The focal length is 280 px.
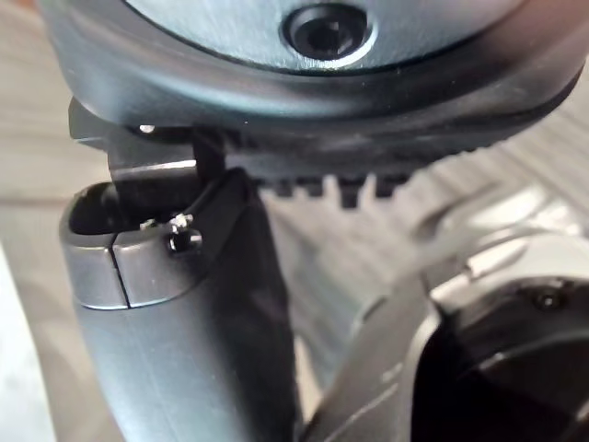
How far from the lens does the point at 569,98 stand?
0.414 m

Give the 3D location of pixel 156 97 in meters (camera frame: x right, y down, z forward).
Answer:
(-0.026, -0.023, 0.050)

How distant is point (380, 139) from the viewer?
0.063 m

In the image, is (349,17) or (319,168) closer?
(349,17)

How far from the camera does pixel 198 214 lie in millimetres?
52

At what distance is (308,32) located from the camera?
0.044 meters

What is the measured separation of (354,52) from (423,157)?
3.6 cm

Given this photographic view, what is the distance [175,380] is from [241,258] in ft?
0.089

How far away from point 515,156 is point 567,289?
0.412 metres

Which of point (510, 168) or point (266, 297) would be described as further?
point (510, 168)

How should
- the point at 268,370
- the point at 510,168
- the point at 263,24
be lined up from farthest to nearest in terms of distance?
the point at 510,168
the point at 268,370
the point at 263,24

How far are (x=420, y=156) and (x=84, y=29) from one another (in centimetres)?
7.2

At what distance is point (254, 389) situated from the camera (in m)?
0.064

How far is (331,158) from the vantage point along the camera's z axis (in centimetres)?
7.3

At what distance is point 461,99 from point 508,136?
25mm

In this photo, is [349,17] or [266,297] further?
[266,297]

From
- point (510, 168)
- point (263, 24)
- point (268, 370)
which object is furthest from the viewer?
point (510, 168)

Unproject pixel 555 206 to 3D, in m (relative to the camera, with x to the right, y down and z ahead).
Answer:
(0.414, -0.030, 0.448)

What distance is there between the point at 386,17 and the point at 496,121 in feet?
0.112

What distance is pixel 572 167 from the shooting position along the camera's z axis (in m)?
0.425

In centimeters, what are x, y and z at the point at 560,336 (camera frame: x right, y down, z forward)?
(13.6, 5.8, 14.3)

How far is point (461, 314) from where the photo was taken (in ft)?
0.498

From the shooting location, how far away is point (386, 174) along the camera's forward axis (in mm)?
80
